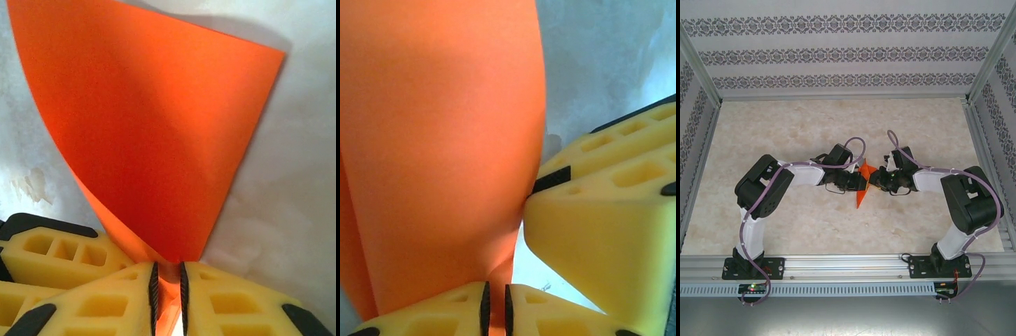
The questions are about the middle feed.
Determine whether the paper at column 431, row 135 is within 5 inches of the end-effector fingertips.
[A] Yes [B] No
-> A
